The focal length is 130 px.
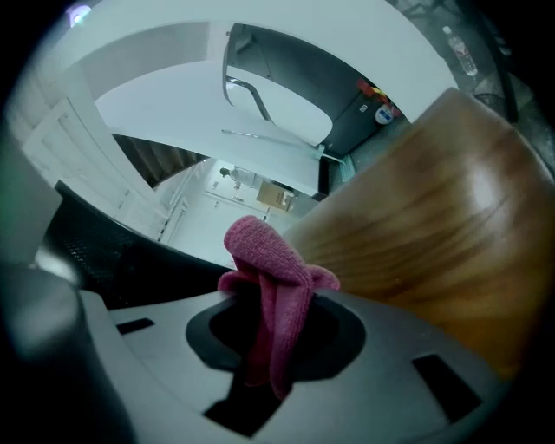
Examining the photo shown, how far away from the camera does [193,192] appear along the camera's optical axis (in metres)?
3.468

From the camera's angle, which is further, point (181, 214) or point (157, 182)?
point (181, 214)

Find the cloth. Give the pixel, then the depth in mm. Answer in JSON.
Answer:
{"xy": [267, 261], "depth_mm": 72}

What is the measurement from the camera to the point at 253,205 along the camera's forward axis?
401.6 centimetres

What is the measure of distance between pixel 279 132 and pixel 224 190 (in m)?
3.221

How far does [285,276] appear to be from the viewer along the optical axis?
7.2cm

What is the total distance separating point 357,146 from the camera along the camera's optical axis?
2.643ft

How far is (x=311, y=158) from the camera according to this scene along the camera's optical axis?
3.641 ft

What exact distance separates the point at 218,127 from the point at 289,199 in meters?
1.260

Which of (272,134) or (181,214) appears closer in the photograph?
(272,134)

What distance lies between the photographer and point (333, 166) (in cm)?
108.8

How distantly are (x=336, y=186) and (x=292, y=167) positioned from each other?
1.256ft

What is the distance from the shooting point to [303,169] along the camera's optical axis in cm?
105.0

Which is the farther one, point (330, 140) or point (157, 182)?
point (157, 182)

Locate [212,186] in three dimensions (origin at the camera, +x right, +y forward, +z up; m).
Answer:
(-1.905, 3.714, 1.027)

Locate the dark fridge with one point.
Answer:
(96, 244)

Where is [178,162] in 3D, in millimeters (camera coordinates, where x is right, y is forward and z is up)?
(-1892, 2091, 1113)

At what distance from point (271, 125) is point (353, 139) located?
2.243 feet

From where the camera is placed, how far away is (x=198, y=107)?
3.086 ft
